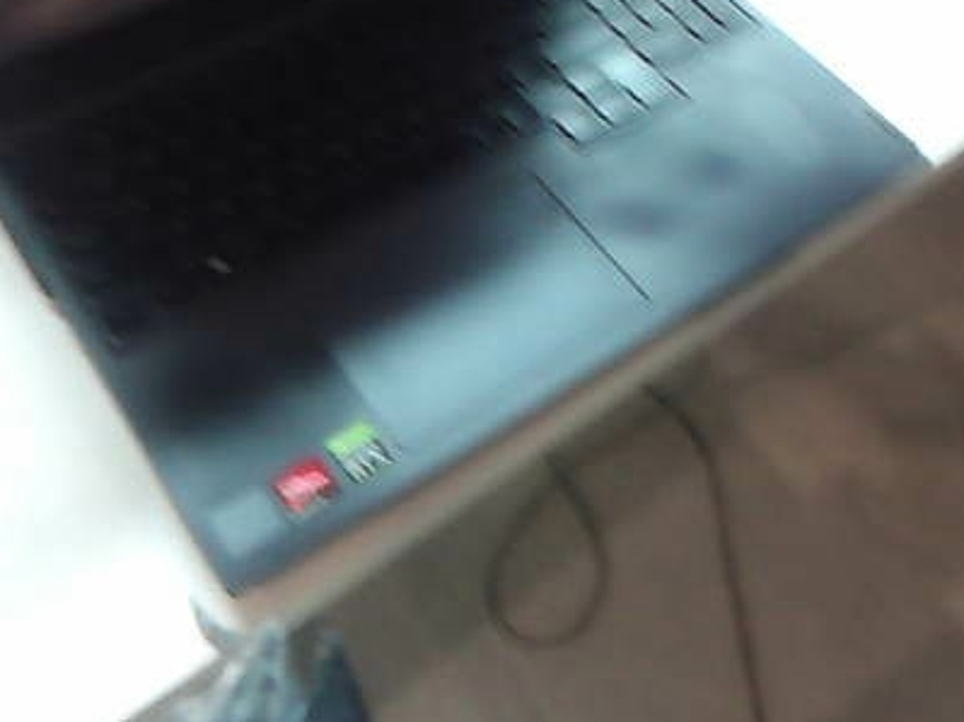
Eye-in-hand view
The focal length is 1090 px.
The touchpad near (x=486, y=305): left or right of the hand? Return JSON.
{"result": "right"}

